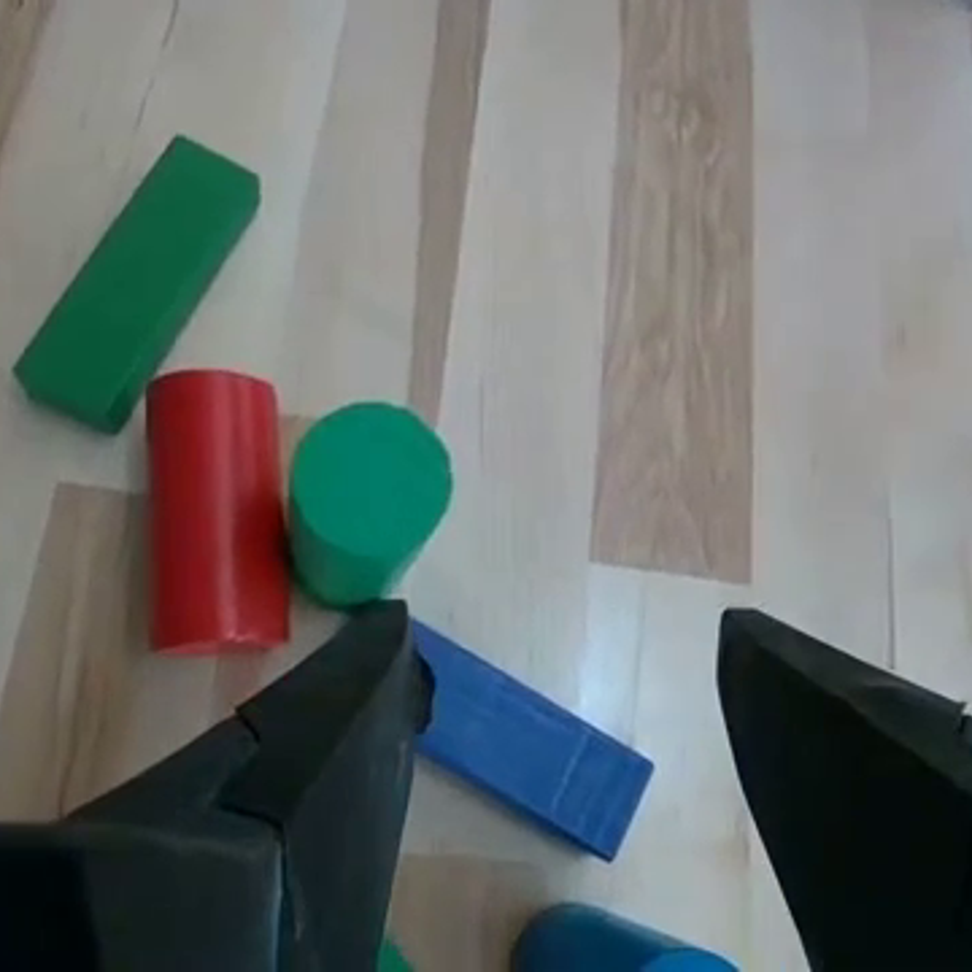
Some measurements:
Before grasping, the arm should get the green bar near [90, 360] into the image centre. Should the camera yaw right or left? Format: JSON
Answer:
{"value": "left"}
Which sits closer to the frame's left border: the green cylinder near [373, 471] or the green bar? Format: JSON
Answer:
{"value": "the green bar"}
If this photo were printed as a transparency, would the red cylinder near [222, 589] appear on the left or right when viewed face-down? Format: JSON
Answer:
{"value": "right"}
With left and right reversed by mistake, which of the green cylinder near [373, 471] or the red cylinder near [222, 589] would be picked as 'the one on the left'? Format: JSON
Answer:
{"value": "the green cylinder"}
